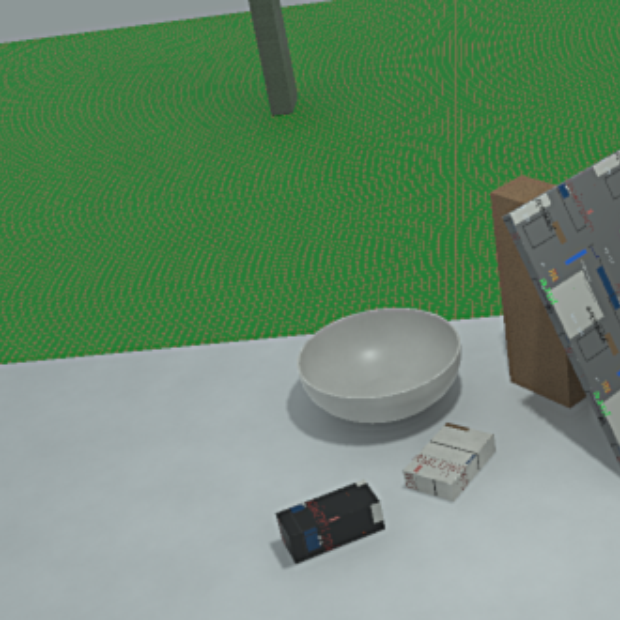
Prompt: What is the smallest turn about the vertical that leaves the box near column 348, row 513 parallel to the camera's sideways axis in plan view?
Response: 20°

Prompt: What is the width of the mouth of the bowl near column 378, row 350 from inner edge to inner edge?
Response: 15.9 cm

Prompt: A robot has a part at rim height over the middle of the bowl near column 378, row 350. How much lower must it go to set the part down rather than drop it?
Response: 5.6 cm

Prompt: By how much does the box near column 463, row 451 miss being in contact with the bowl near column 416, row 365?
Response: 2.6 cm

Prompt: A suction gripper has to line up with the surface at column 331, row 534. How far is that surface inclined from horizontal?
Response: 90°

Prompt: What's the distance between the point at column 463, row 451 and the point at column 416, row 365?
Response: 17.3 cm

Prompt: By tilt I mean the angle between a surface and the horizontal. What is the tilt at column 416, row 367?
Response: 31°

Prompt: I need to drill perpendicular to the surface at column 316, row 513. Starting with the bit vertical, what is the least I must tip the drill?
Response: 1°

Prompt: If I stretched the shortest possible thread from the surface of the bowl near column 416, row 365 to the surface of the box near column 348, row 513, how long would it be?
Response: 8.6 cm

